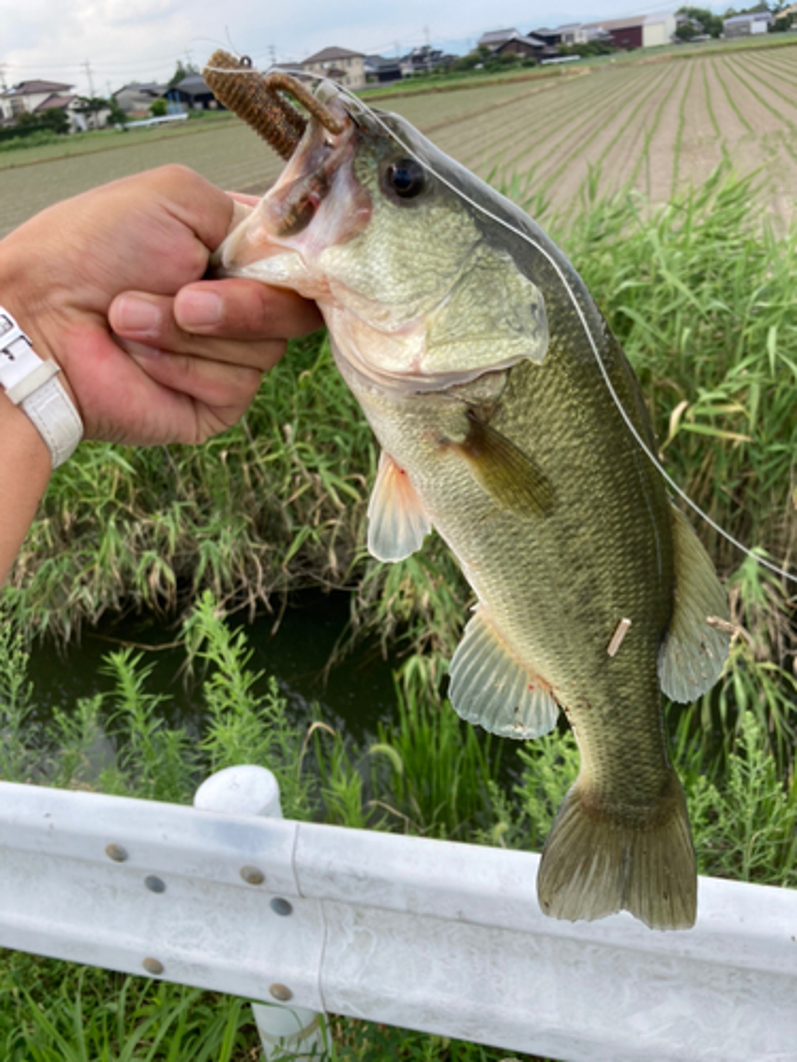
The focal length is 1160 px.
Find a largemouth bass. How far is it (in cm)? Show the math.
Position in the image: (509, 483)
Endpoints: (324, 88), (693, 916)
Apparent size = sqrt((693 - 324)^2 + (916 - 88)^2) = 907 px
True size: about 31.0 cm
Depth = focal length * true size / apparent size = 1160 * 31.0 / 907 = 39.6 cm
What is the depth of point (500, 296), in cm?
38.5
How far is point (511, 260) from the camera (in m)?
0.39
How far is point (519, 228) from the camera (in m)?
0.38
